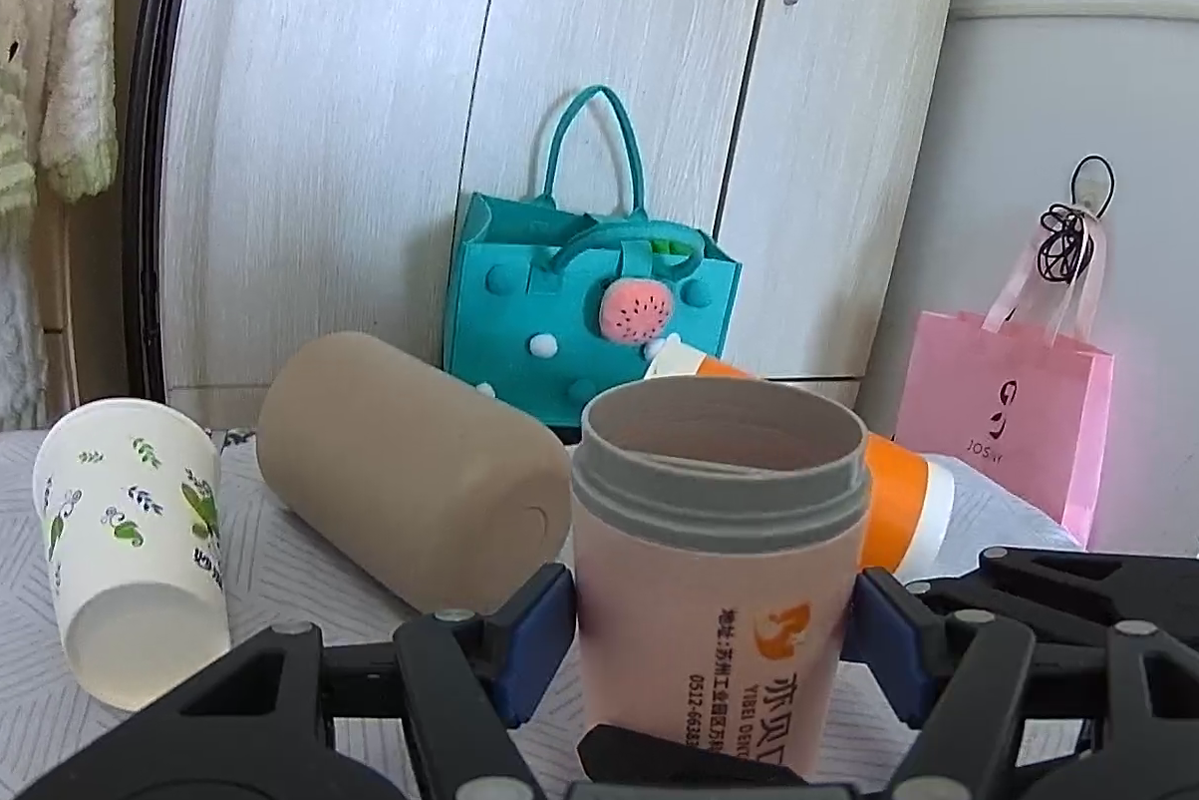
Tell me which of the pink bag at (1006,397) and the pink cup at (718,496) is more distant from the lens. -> the pink bag
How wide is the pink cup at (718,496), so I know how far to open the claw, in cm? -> 5.1cm
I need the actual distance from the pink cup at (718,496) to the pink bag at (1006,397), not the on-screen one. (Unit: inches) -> 34.3in
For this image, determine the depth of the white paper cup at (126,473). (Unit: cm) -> 16.5cm
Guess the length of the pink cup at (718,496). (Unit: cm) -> 7.4cm
